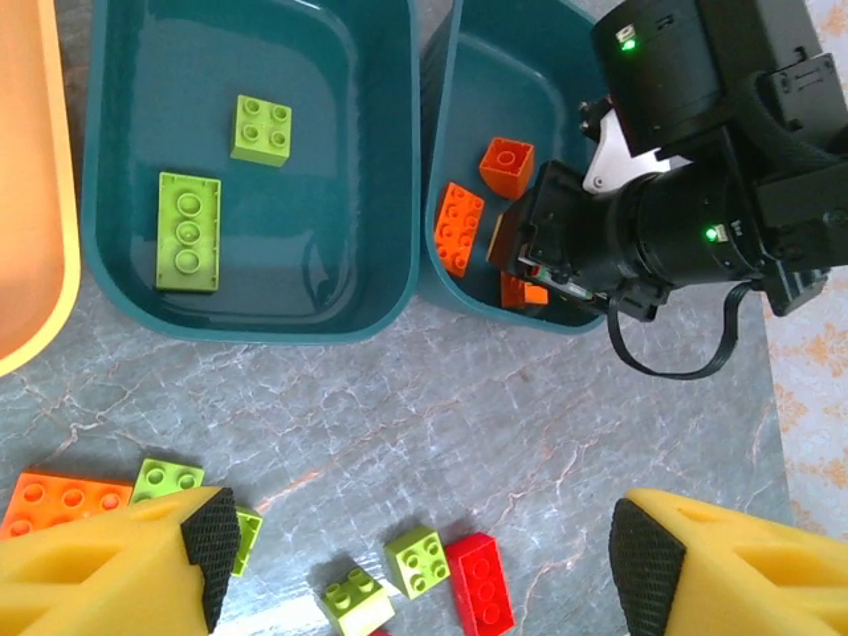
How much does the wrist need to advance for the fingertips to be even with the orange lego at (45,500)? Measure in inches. 4.3 inches
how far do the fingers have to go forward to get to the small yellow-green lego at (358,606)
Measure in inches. 5.0 inches
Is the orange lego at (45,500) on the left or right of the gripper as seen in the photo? Left
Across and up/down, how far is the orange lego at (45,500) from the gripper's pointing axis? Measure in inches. 7.0 inches left, then 4.3 inches down
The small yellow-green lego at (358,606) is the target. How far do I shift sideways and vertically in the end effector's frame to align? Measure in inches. 1.5 inches left, then 8.1 inches down
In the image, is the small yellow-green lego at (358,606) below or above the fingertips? Below
